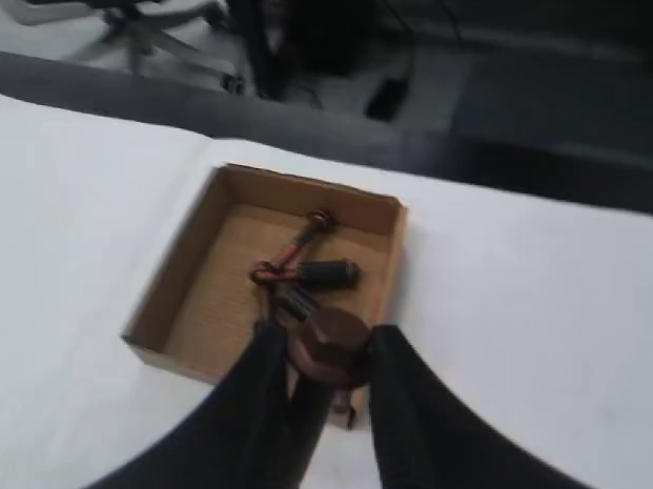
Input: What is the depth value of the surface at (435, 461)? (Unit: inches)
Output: Its depth is about 2.7 inches.
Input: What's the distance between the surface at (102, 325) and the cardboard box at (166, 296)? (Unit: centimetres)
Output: Looks like 5.6 centimetres.
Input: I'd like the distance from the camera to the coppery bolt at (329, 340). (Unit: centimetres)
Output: 11.0 centimetres or so.
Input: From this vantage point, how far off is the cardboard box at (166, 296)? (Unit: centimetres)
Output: I'd estimate 35.8 centimetres.
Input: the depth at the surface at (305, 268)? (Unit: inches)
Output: It's about 14.4 inches away.
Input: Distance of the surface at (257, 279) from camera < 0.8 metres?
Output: yes
